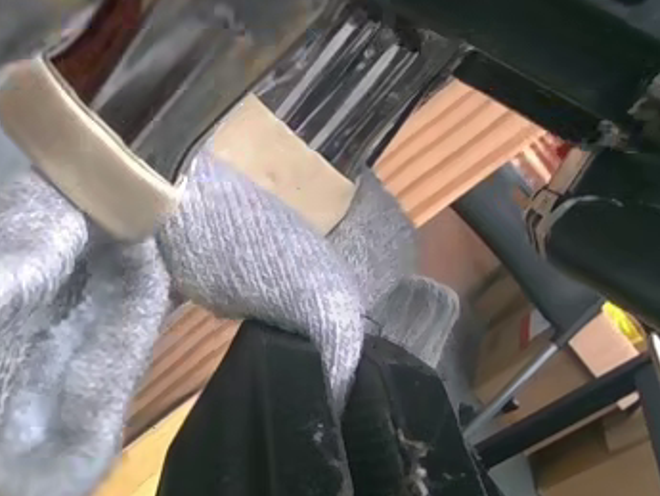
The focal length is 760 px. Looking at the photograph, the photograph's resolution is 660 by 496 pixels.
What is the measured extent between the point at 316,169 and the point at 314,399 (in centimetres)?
4.5

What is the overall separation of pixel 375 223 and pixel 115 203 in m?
0.056

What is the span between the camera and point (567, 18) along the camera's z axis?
0.245 feet

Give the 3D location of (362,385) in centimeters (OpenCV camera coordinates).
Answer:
(0.3, 1.4, 7.8)

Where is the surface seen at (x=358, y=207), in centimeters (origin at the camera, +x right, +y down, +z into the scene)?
(0.4, -0.6, 11.5)

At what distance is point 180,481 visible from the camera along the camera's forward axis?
0.205ft

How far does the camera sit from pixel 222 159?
0.090 meters

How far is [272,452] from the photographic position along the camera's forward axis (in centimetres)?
6.2

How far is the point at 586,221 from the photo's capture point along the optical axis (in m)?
0.084

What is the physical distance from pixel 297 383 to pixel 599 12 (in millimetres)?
44

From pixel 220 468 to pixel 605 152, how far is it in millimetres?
51

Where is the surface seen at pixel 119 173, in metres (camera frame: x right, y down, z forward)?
(-0.019, -0.007, 0.068)

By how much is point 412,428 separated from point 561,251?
0.092 feet

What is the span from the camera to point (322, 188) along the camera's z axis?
0.109 metres

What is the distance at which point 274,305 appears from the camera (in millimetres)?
80

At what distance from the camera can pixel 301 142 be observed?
106mm

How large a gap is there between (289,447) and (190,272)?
25mm

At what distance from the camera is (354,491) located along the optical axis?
2.67 inches
